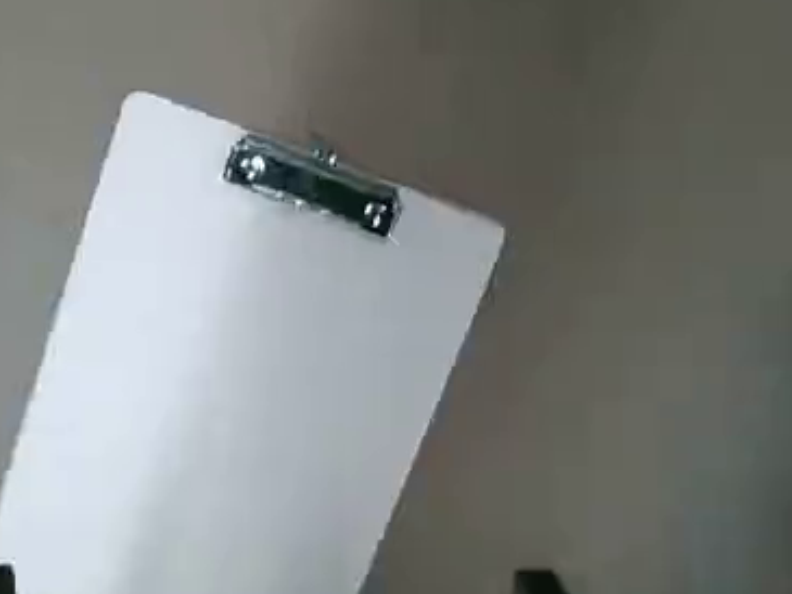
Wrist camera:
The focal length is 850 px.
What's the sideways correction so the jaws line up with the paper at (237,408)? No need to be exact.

42 mm left.

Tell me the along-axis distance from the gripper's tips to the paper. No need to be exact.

About 328 mm.

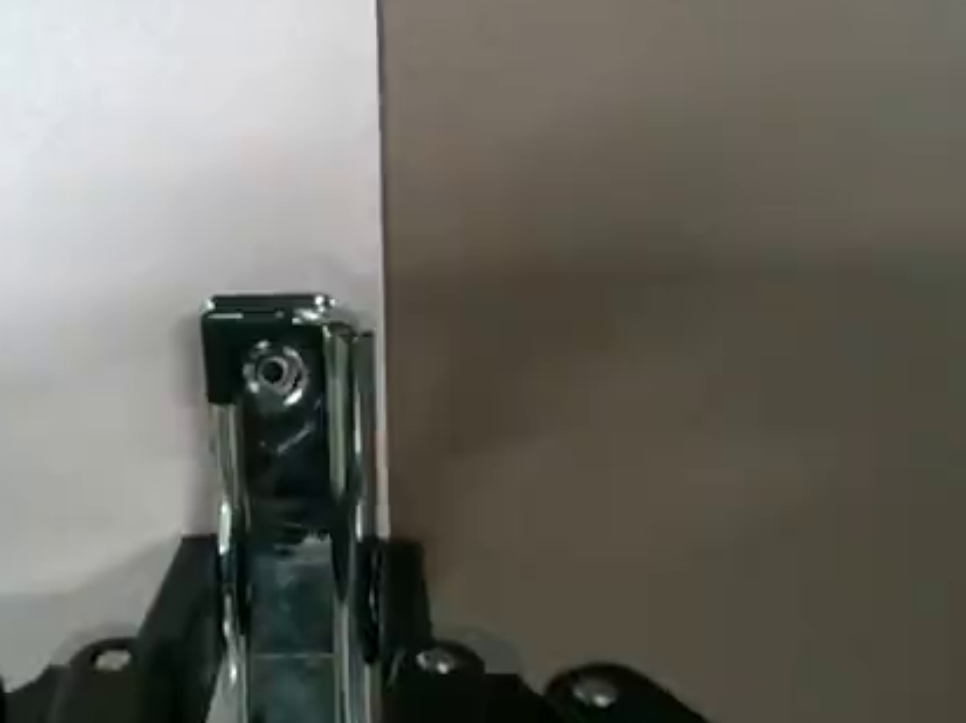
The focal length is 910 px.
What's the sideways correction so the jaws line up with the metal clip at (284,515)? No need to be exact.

2 mm left.

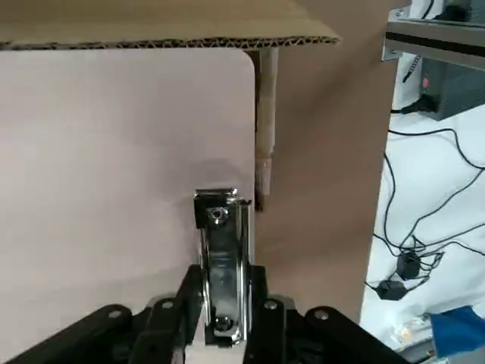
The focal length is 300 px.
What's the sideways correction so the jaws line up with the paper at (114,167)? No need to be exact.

54 mm left.

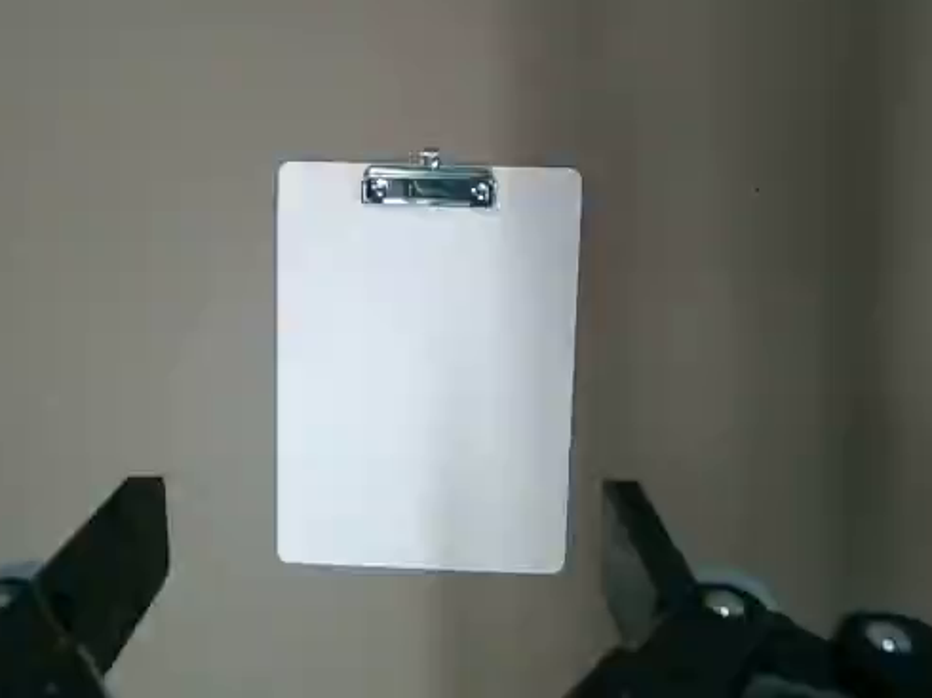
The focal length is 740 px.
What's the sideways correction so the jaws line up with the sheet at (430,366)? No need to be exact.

4 mm right.

